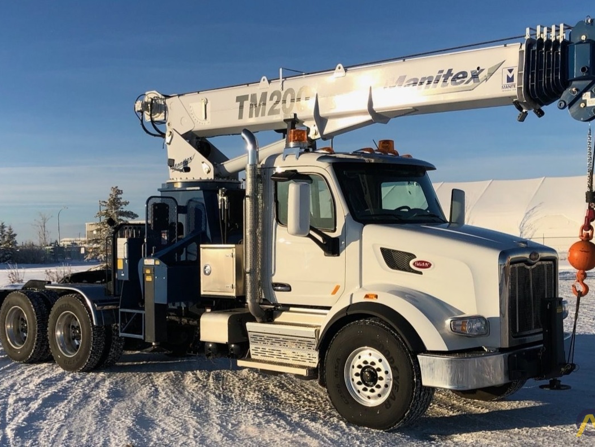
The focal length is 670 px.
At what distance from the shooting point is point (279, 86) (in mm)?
8775

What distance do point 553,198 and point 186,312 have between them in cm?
5979

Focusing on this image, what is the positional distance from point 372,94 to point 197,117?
9.47 feet

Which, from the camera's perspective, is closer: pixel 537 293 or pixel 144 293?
pixel 537 293

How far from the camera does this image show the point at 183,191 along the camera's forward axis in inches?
362

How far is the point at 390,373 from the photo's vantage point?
6.42 metres

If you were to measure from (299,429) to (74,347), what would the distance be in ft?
15.2

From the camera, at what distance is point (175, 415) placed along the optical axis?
7.14m

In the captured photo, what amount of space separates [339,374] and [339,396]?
0.74 ft

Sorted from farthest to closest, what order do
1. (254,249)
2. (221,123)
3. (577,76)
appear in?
1. (221,123)
2. (254,249)
3. (577,76)

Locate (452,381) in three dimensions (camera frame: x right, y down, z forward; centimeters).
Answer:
(139, 142, 602)

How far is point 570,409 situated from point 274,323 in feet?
11.1

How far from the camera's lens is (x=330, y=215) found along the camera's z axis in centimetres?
723

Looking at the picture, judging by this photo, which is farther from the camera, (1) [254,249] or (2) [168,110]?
(2) [168,110]

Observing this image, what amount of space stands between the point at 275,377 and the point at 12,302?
461 cm

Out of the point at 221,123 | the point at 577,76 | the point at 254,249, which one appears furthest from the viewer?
the point at 221,123

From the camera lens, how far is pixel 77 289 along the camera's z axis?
31.6 feet

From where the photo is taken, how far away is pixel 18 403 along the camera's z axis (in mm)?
7700

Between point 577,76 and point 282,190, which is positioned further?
point 282,190

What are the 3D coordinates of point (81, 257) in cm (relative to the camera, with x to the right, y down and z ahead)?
(-2133, 338, 6639)

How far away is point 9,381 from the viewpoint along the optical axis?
897cm

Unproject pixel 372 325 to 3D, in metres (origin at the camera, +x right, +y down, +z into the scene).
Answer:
(0.74, 0.99, 6.55)

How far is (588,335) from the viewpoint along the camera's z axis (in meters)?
12.1
